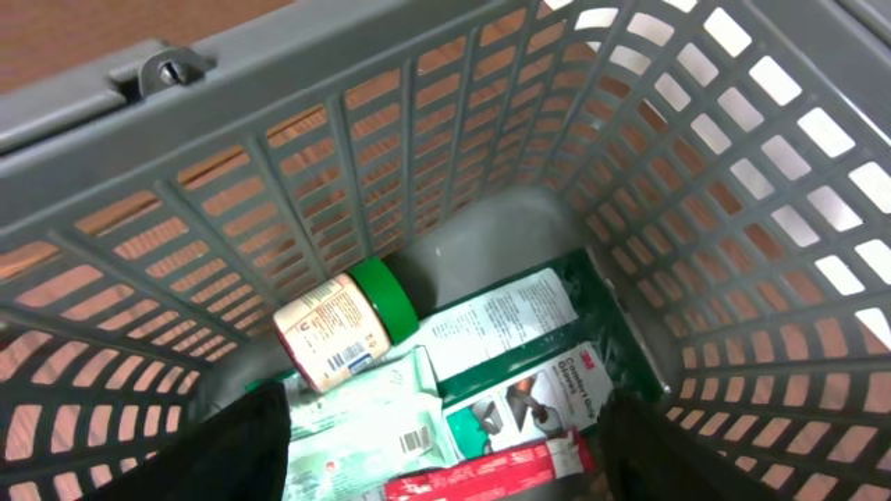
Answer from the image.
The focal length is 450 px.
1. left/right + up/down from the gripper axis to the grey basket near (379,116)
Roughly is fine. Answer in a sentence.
The in-plane displacement from the gripper axis to the grey basket near (379,116) amounts to 0.03 metres left and 0.04 metres up.
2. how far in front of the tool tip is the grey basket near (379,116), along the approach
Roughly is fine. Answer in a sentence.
The axial distance from the jaws to the grey basket near (379,116) is 0.15 metres.
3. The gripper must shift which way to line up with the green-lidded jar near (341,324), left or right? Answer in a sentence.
The side of the gripper that the green-lidded jar near (341,324) is on is the left.
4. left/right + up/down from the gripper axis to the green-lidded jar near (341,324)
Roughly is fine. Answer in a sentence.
The alignment correction needed for the green-lidded jar near (341,324) in the gripper's frame is 0.07 metres left and 0.10 metres down.
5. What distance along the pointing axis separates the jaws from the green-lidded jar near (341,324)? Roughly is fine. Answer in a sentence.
Along the gripper's pointing direction, the green-lidded jar near (341,324) lies ahead of the fingertips by 0.17 metres.
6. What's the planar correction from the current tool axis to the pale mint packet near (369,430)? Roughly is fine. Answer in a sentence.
The alignment correction needed for the pale mint packet near (369,430) in the gripper's own frame is 0.05 metres left and 0.17 metres down.
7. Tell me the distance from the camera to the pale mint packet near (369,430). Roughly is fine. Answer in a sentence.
The pale mint packet near (369,430) has a depth from the camera of 0.31 metres.
